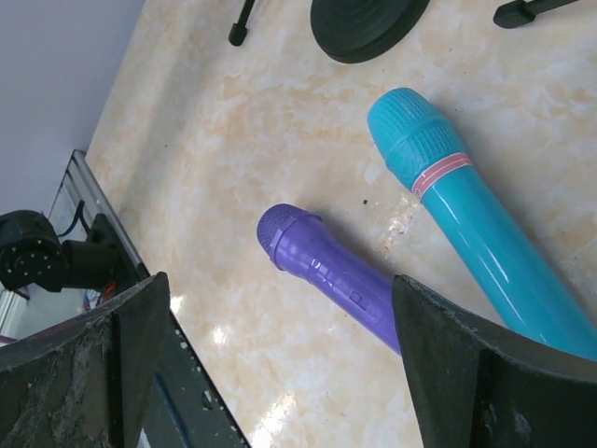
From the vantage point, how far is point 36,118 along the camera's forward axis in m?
0.674

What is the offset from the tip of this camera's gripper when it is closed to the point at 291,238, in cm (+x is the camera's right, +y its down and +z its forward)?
(0.2, -1.1, 13.5)

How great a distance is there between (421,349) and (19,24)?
0.742m

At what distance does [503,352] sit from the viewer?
79mm

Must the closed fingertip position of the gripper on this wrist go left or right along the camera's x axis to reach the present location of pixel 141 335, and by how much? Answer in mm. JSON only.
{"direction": "left", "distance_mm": 39}

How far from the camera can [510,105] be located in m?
0.244

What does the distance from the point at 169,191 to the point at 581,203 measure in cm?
41.7

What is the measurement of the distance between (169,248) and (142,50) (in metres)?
0.334

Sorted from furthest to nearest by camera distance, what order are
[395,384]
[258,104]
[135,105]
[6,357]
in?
[135,105], [258,104], [395,384], [6,357]

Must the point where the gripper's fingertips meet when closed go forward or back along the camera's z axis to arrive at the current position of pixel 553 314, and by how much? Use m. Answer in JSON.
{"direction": "forward", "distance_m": 0.039}

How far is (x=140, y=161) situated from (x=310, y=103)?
30.6 centimetres

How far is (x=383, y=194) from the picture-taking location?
0.292m

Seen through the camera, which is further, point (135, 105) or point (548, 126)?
point (135, 105)

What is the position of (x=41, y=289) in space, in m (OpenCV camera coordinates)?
(-0.486, 0.124, 0.746)

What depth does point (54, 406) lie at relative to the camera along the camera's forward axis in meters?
0.072

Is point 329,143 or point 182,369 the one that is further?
point 182,369

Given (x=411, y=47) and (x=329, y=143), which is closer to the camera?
(x=411, y=47)

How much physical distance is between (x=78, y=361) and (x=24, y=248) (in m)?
0.438

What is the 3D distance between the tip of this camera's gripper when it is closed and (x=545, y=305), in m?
0.131

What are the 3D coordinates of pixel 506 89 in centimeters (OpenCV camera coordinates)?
(12.7, -8.2, 24.6)

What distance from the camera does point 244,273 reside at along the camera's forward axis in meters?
0.378

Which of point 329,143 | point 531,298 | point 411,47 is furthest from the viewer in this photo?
point 329,143

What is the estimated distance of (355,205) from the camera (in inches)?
12.07

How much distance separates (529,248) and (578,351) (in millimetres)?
51

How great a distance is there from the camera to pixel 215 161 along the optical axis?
1.437 feet

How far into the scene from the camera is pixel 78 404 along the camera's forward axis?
0.265ft

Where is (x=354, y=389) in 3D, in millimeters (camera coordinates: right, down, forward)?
(40, 117, 283)
